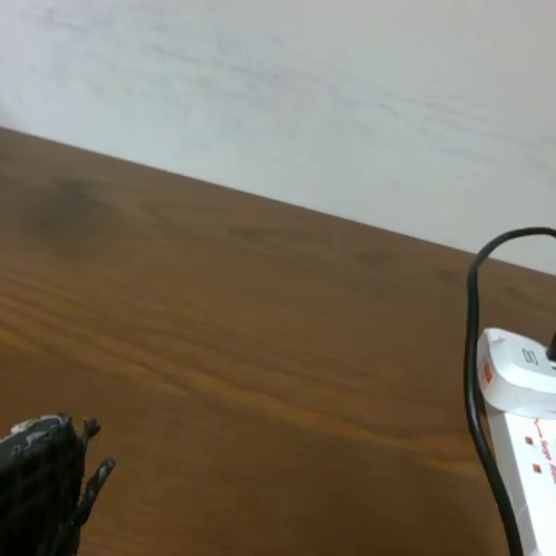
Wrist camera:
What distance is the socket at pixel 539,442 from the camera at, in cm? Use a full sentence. Seen from the camera, the socket at pixel 539,442 lies at a depth of 31.8cm.
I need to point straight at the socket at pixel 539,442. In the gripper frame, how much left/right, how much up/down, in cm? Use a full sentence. To center the socket at pixel 539,442 on the tool axis, the gripper moves 13.7cm to the right and 15.8cm down.
